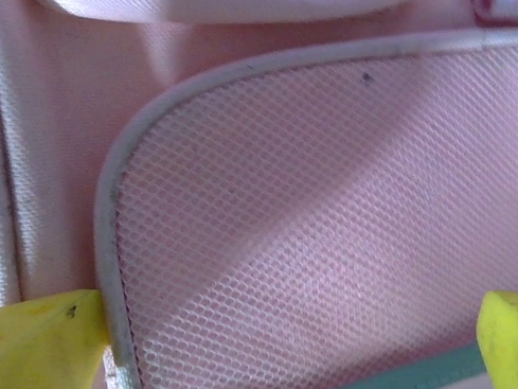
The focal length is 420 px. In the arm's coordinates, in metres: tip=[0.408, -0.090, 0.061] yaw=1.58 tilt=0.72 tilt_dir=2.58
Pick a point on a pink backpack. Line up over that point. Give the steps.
Pink backpack: pixel (376, 149)
Spot straight below the gripper: (275, 277)
Gap right in the image ~ 0.025 m
Gap up in the image ~ 0.033 m
Image right, in the arm's axes = (cos(yaw), sin(yaw)) = (cos(1.58), sin(1.58)) = (-0.009, 1.000)
Image up, in the arm's axes = (-sin(yaw), cos(yaw)) = (-1.000, -0.009)
Move = gap right * image right + gap up * image up = 0.025 * (-0.009, 1.000) + 0.033 * (-1.000, -0.009) = (-0.033, 0.025) m
New position = tip + move = (0.408, -0.090) + (-0.033, 0.025) = (0.375, -0.065) m
Distance to move = sqrt((-0.033)**2 + 0.025**2) = 0.041 m
Already lined up (within 0.02 m)? 0.041 >= 0.02, so no
